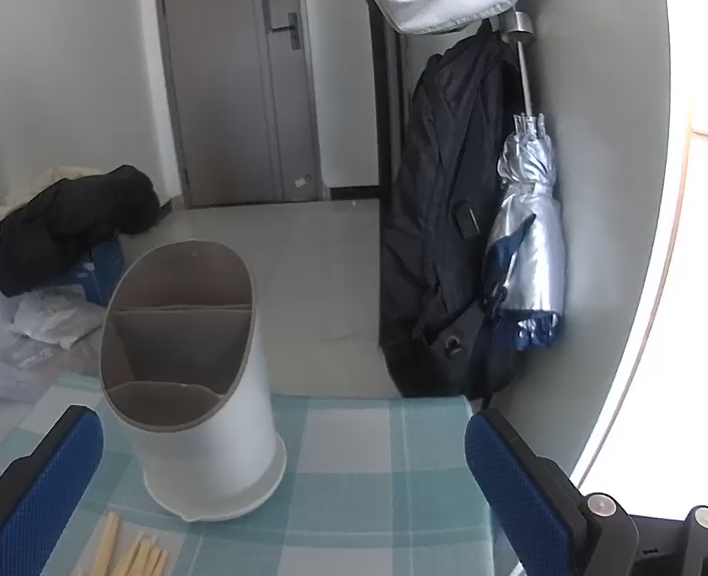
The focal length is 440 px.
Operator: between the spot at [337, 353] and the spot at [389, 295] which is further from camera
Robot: the spot at [337, 353]
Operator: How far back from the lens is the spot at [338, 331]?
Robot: 1.28 meters
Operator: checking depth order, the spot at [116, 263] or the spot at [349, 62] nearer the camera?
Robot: the spot at [116, 263]
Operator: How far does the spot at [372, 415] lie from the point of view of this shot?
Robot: 0.38 meters
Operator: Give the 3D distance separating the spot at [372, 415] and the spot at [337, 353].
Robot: 0.81 meters
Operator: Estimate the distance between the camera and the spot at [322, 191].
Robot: 2.50 meters
